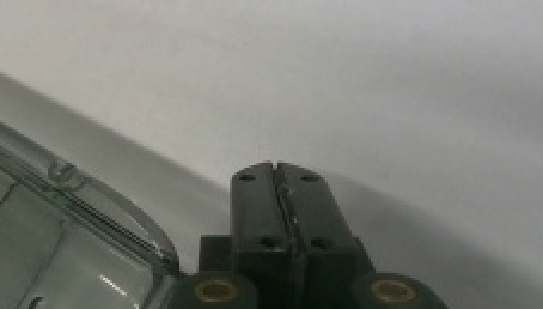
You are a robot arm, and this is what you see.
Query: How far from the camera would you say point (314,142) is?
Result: about 13.1 cm
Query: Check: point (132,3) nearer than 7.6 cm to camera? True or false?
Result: false
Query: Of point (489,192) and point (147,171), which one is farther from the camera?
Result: point (147,171)
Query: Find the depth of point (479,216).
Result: about 11.3 cm
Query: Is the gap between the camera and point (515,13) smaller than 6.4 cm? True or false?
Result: false
